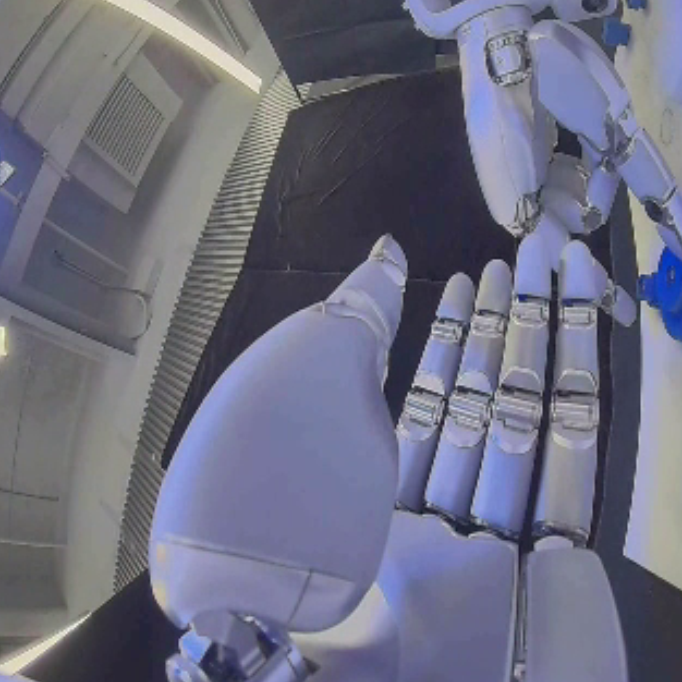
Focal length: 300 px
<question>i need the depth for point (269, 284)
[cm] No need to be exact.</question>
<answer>Roughly 113 cm.</answer>
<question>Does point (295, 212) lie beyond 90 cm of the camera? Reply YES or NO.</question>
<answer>YES.</answer>
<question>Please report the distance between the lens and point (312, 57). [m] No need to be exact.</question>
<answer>Maybe 1.19 m.</answer>
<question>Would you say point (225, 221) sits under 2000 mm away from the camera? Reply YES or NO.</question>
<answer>YES.</answer>
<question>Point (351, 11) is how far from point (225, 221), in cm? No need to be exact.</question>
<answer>My estimate is 103 cm.</answer>
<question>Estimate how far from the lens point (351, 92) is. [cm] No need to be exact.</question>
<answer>Depth: 123 cm.</answer>
